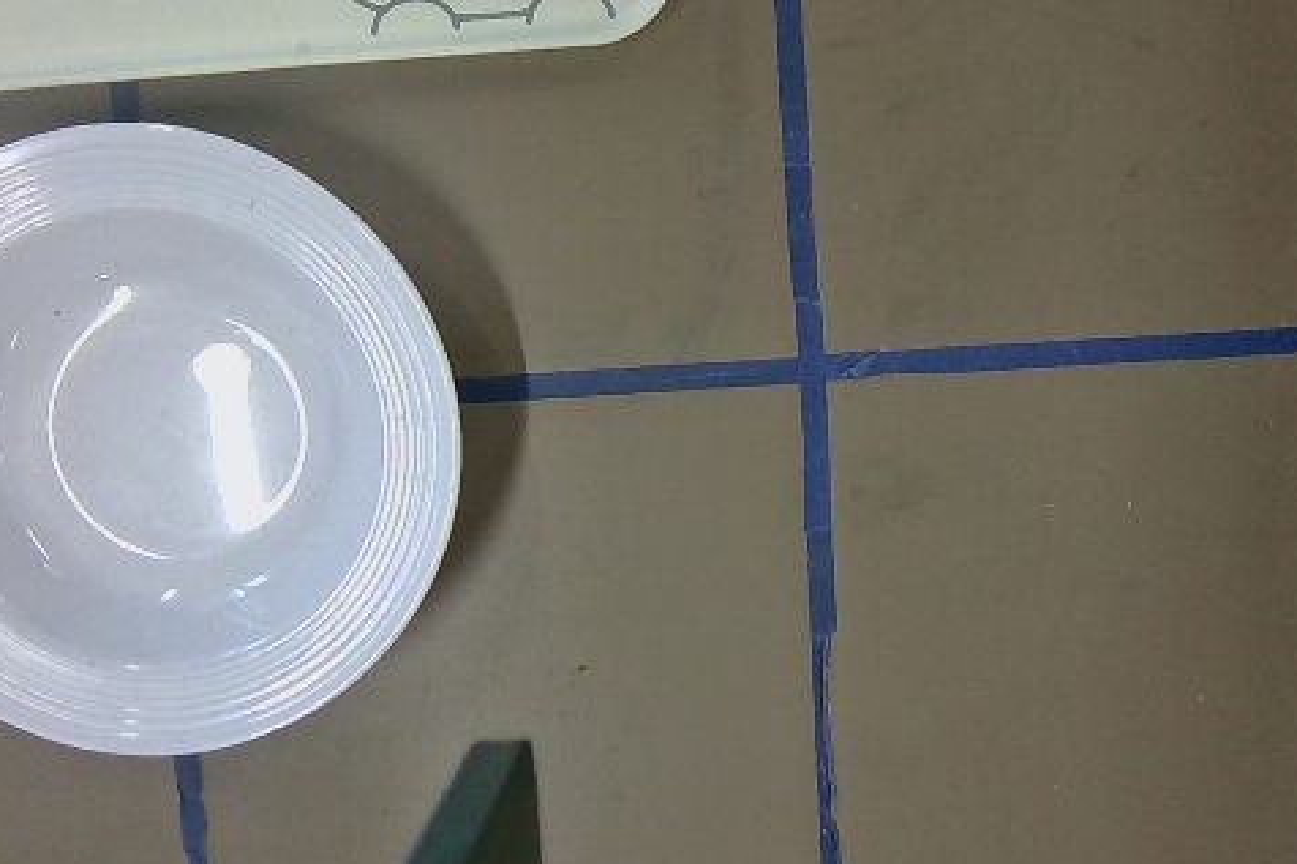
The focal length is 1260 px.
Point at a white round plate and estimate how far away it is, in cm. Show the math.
Pixel: (200, 402)
Edge pixels: (201, 134), (201, 750)
Apparent span = 750 - 134 = 616 px
Actual span ≈ 22.2 cm
Depth = focal length · actual span / apparent span = 1260 · 22.2 / 616 = 45.4 cm
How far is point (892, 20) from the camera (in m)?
0.466
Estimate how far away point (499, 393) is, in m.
0.474
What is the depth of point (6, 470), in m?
0.461
